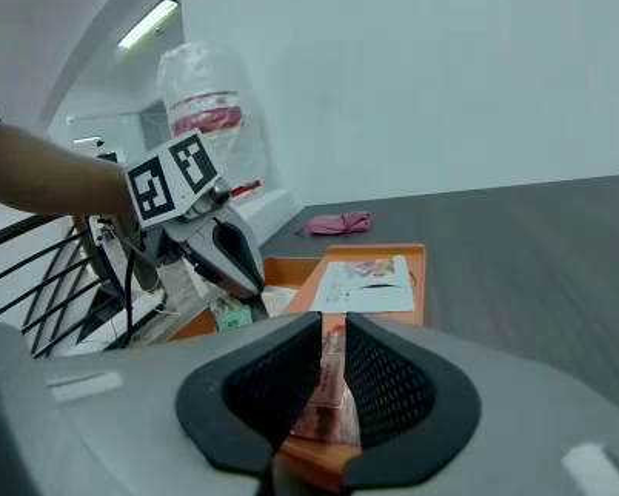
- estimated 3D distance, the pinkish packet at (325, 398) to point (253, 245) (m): 0.20
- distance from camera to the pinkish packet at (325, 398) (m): 0.15
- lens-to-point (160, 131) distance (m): 3.05
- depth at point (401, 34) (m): 0.43
